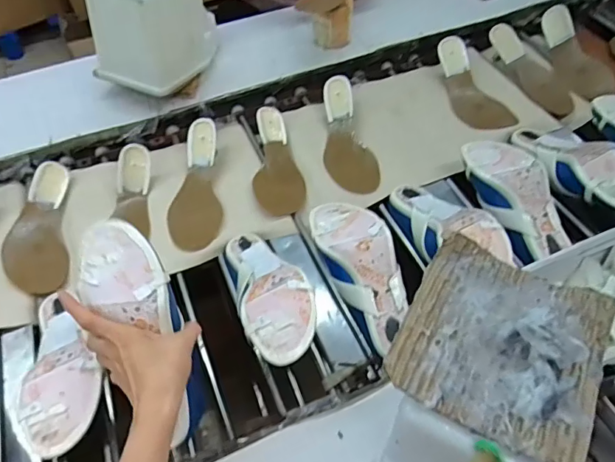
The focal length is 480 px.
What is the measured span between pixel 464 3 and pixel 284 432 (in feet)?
3.442

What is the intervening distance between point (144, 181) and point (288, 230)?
0.879ft

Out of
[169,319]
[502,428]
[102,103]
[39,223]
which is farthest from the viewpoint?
[102,103]

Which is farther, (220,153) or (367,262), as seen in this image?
(220,153)

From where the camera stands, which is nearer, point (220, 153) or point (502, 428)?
point (502, 428)

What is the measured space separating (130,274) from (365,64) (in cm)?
75.7

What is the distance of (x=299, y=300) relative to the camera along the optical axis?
1.911 feet

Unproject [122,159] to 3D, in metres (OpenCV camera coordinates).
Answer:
(-0.310, -0.118, 0.813)

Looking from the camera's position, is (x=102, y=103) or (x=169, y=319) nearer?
(x=169, y=319)

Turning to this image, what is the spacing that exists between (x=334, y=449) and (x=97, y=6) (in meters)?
0.746

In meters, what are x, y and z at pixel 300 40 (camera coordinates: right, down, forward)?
(-0.014, -0.399, 1.047)

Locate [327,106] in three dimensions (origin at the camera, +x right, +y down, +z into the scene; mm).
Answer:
(38, -230, 917)

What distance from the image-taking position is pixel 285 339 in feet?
1.815

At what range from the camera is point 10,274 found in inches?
28.11

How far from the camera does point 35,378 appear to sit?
0.530 metres

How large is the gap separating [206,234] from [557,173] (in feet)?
1.847

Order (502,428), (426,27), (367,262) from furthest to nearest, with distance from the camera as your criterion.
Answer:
(426,27) → (367,262) → (502,428)

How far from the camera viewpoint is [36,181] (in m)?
0.808

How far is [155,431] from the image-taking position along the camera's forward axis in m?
0.400

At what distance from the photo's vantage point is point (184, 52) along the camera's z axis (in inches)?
35.55

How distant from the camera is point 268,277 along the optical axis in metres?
0.613

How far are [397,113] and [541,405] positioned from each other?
668 mm

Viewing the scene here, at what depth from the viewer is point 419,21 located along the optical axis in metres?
1.114
